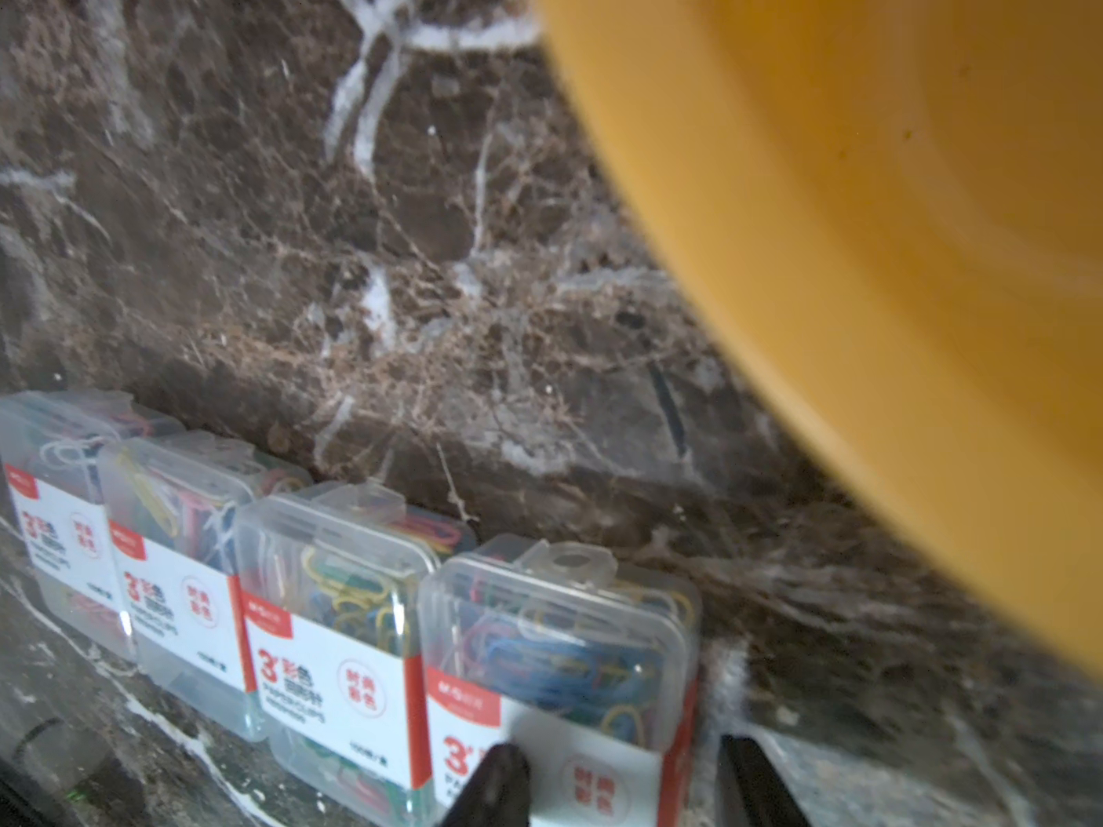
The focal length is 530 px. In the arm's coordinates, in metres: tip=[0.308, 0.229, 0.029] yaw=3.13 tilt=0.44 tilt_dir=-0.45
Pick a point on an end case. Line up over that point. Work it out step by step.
End case: at (566, 676)
Spot straight below the gripper: (627, 767)
Gap right in the image ~ -0.010 m
Gap up in the image ~ 0.017 m
Image right, in the arm's axes = (cos(yaw), sin(yaw)) = (cos(3.13), sin(3.13)) = (-1.000, 0.012)
Image up, in the arm's axes = (-sin(yaw), cos(yaw)) = (-0.012, -1.000)
Move = gap right * image right + gap up * image up = -0.010 * (-1.000, 0.012) + 0.017 * (-0.012, -1.000) = (0.010, -0.017) m
New position = tip + move = (0.308, 0.229) + (0.010, -0.017) = (0.318, 0.212) m
Length of the move = sqrt(0.010**2 + (-0.017)**2) = 0.01972 m
Lined up before the move (within 0.02 m)? 0.01972 < 0.02, so yes
